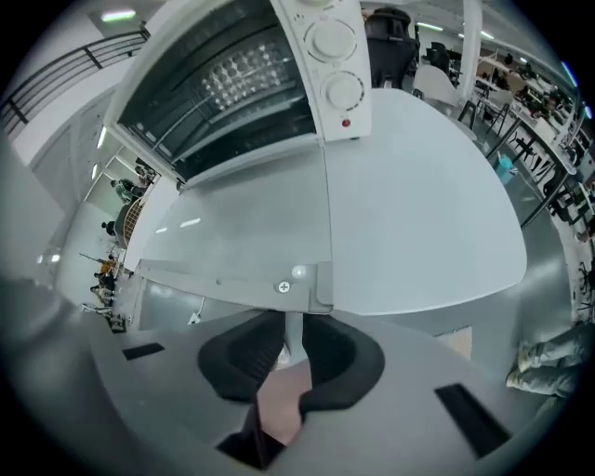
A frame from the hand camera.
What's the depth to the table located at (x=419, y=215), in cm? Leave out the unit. 13.1
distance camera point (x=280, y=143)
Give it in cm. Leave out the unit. 20.9
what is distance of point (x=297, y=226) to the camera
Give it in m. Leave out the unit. 0.172
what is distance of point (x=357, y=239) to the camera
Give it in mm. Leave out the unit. 147
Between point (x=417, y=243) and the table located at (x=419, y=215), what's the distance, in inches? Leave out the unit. 1.4
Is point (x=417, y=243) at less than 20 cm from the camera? yes
